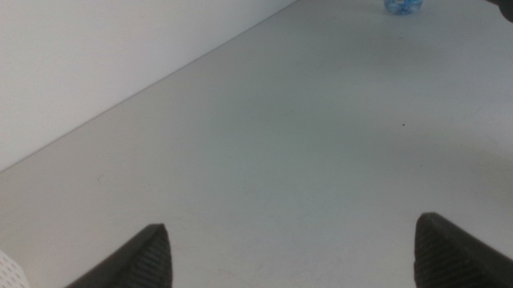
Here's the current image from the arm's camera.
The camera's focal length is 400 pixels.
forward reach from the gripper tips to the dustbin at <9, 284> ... 24.4 cm
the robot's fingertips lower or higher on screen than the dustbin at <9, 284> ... higher
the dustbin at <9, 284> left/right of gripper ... left
